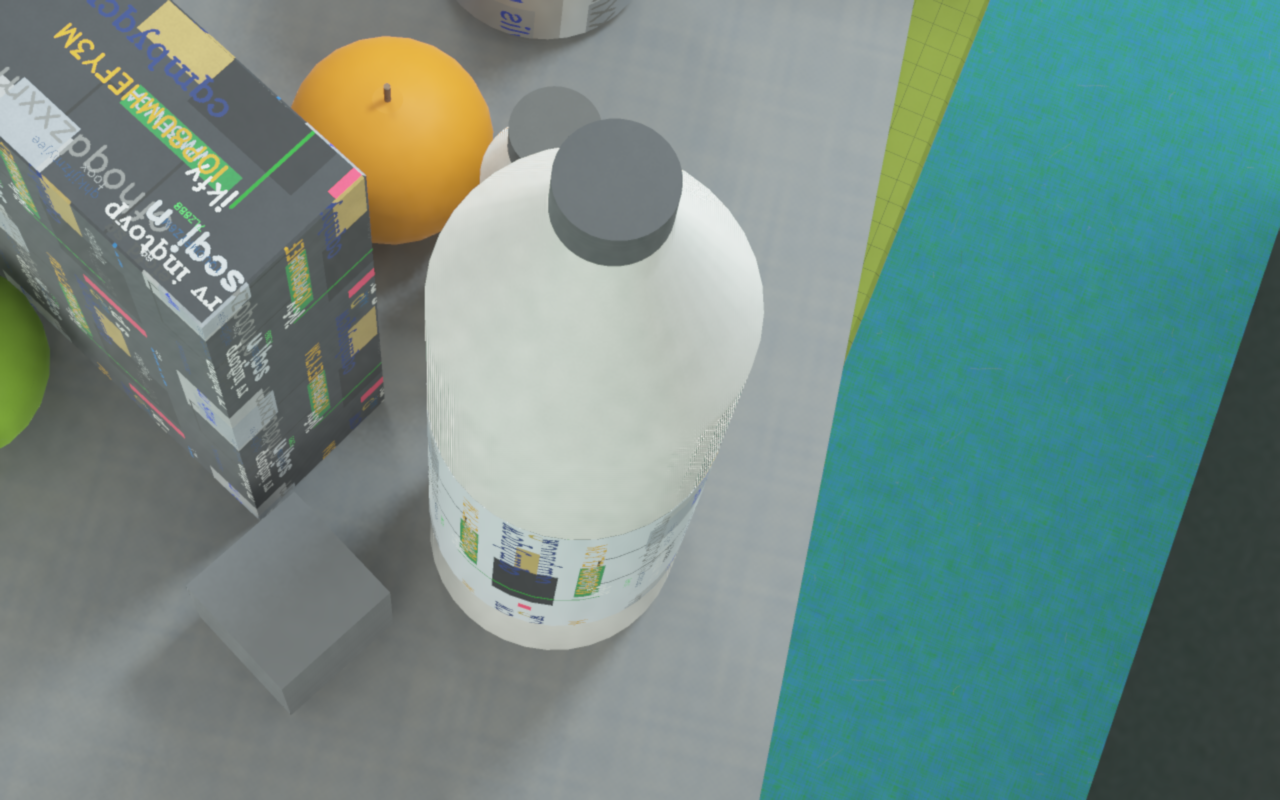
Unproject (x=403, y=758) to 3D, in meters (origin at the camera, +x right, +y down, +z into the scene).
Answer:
(-0.081, 0.123, 0.774)

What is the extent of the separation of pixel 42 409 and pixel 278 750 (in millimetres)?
150

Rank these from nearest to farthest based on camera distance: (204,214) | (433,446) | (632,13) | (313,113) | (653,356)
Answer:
(653,356), (204,214), (433,446), (313,113), (632,13)

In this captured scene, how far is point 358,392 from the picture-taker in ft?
2.55

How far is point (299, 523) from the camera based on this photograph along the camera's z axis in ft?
2.46

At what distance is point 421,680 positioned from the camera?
78.3 cm

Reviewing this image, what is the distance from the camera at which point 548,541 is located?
0.65 metres

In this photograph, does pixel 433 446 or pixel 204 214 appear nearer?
pixel 204 214

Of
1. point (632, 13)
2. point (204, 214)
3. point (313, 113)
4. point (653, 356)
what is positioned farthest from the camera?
point (632, 13)

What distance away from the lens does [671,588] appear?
800 millimetres

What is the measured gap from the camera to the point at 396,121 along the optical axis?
0.77m

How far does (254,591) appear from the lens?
74.0cm

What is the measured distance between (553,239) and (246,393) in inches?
7.30

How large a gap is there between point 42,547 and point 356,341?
0.15 metres

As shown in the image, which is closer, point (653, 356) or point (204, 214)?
point (653, 356)

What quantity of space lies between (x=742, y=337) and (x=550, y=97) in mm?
172

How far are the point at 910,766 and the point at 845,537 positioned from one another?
171 millimetres

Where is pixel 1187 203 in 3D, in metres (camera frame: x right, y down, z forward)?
(0.423, -0.152, 1.742)

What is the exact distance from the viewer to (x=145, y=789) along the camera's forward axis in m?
0.76

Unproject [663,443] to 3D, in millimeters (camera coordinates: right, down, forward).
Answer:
(6, 11, 570)

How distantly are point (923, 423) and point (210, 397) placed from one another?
3.437ft

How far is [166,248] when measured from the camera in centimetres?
61.0

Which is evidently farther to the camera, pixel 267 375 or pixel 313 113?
pixel 313 113
